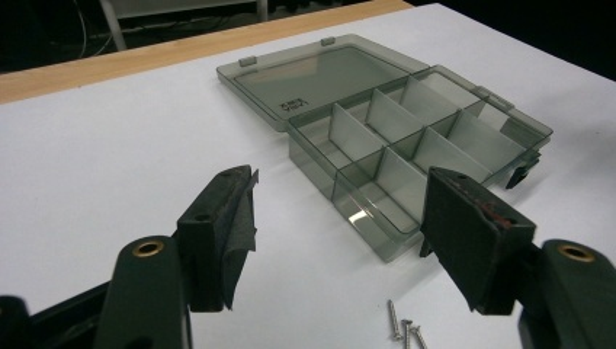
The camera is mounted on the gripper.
Operator: The box @ (413, 146) closer than 40 centimeters to the lens?
Robot: Yep
Operator: Camera distance of the spot at (69, 316), in centimetres?
Robot: 5.9 centimeters
Operator: Which of the spot at (244, 38) and the spot at (70, 51) is at the front, depth-wise?
Robot: The spot at (244, 38)
Operator: Is the spot at (294, 86) more than 20 centimeters from where the picture was taken?
Robot: Yep
Operator: Is it the case that the spot at (442, 272) is closer to the camera than the spot at (66, 64)?
Robot: Yep
Operator: Work out how far the box @ (413, 146) is from the spot at (100, 208). Give it in centimetres.
Robot: 24.9 centimeters
Operator: What distance separates the spot at (100, 208) from the camera, in centimetres?
Robot: 22.7 centimeters
